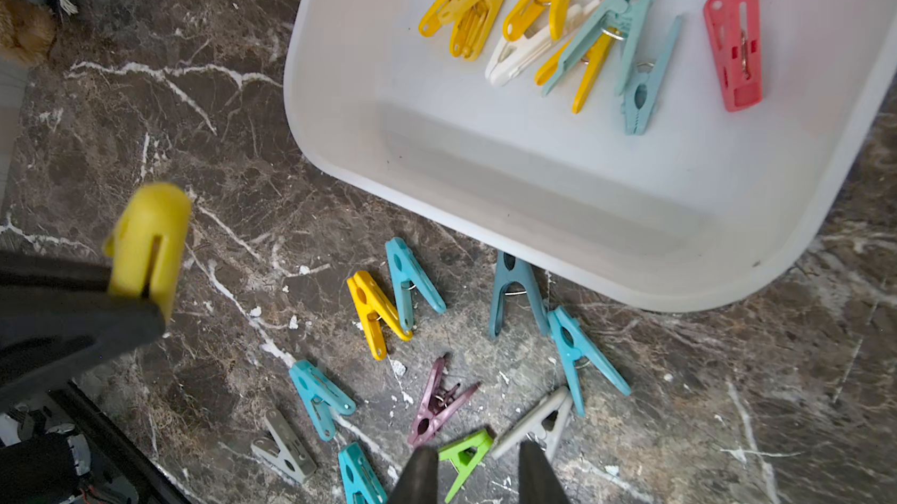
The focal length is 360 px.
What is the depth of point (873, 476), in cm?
16.4
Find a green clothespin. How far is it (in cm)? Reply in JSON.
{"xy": [463, 456], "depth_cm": 22.3}
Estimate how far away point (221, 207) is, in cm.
29.8
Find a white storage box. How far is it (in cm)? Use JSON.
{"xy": [519, 174], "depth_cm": 21.4}
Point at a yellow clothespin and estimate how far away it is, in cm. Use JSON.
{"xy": [148, 240], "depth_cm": 10.1}
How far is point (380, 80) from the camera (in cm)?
23.9
